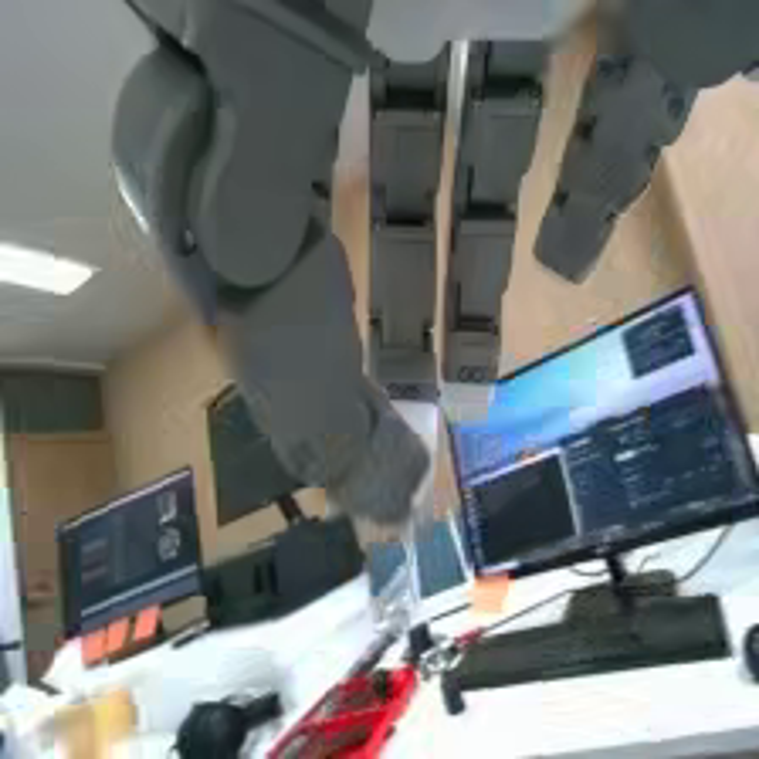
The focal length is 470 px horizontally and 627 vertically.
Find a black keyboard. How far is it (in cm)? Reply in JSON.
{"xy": [672, 631], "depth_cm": 67.7}
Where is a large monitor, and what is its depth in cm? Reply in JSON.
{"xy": [628, 435], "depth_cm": 87.9}
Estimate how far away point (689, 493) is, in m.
0.81
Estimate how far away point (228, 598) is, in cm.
126.8
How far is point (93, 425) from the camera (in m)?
4.26
